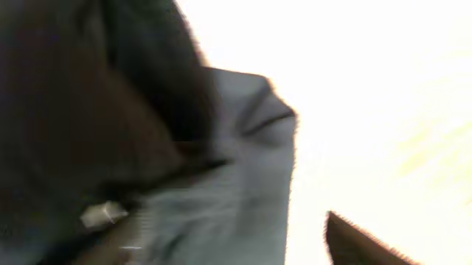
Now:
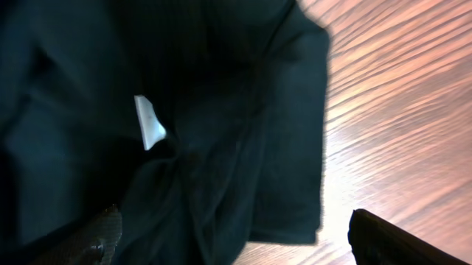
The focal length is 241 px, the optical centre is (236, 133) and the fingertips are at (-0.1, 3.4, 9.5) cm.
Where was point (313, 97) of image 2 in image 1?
[285, 180]
